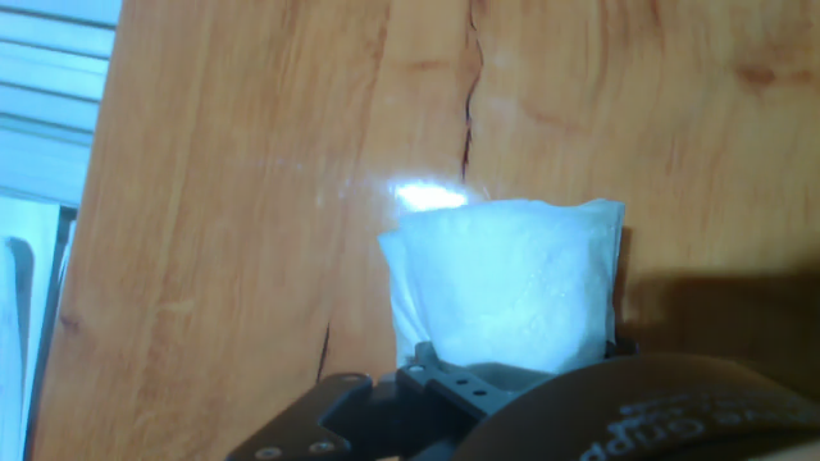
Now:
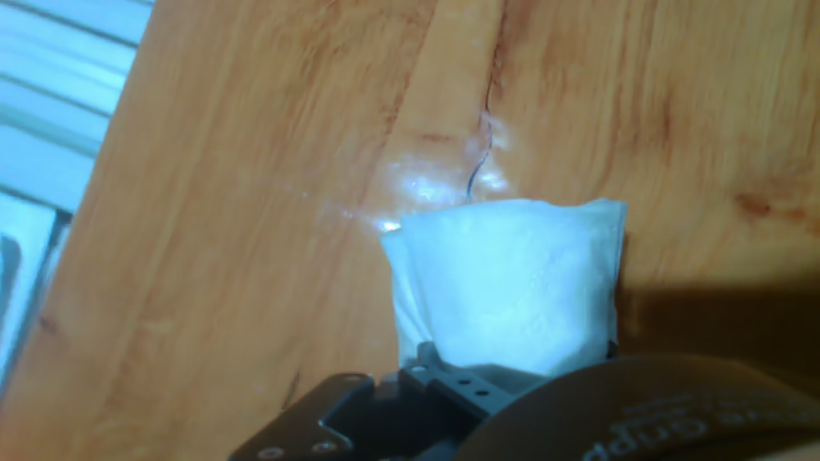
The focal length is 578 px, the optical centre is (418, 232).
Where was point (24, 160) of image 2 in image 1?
[21, 163]
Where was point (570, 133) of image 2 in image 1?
[560, 36]
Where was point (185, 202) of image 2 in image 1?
[186, 176]
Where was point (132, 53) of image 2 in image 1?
[110, 37]
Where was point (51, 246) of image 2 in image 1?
[61, 243]
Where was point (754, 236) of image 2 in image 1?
[762, 105]
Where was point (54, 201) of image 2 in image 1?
[56, 197]
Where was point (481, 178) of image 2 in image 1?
[477, 99]
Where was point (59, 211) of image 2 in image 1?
[63, 207]
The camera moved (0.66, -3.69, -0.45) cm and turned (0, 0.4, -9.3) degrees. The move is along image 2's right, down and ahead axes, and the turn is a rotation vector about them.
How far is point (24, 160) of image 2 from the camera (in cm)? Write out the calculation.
Same point in image 1: (21, 163)
Lens distortion: small
Without the rotation = (21, 163) rotated by (0, -0.4, 9.3) degrees = (32, 99)
Parallax in y = 99 - 160 = -61 px
Pixels from centre = 99 - 232 = -133 px
Depth = (focal length * move down - pixels from centre * move ahead) / parallax = (578 * (-3.69) - (-133) * (-0.45)) / (-61) = (-2132.82 - 59.85) / (-61) = -2192.67 / (-61) = 35.9 cm
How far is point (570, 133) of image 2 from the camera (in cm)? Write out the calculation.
Same point in image 1: (560, 36)
Lens distortion: small
Without the rotation = (560, 36) rotated by (0, -0.4, 9.3) degrees = (585, 62)
Parallax in y = 62 - 133 = -71 px
Pixels from centre = 62 - 232 = -170 px
Depth = (focal length * move down - pixels from centre * move ahead) / parallax = (578 * (-3.69) - (-170) * (-0.45)) / (-71) = (-2132.82 - 76.5) / (-71) = -2209.32 / (-71) = 31.1 cm
